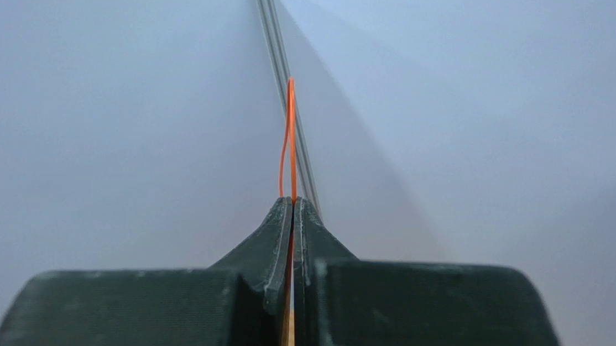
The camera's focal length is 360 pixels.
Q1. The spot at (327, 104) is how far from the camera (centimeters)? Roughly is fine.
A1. Somewhere near 93 centimeters.

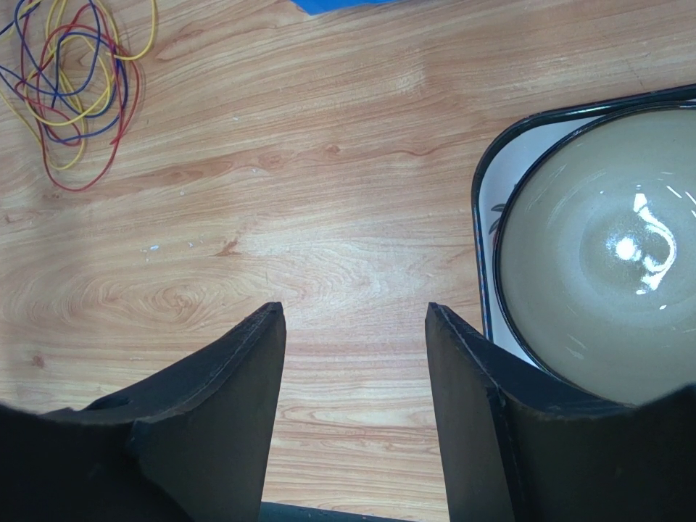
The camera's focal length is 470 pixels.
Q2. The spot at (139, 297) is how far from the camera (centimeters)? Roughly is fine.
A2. Somewhere near 40 centimeters.

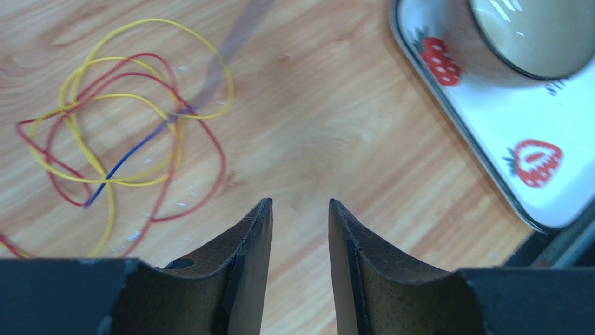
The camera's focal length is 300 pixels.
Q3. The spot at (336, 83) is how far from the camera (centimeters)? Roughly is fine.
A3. Somewhere near 26 centimeters.

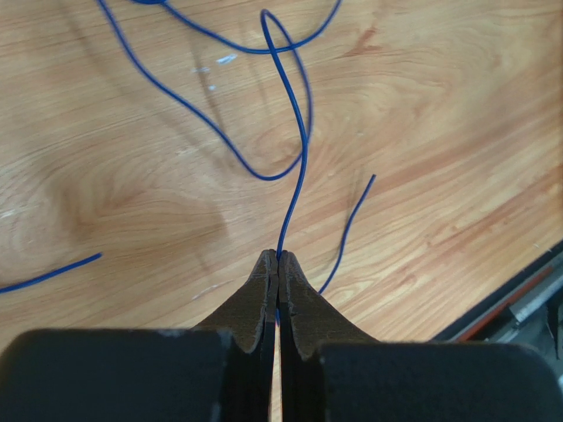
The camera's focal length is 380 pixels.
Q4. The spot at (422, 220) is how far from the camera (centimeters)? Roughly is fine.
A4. Somewhere near 24 centimeters.

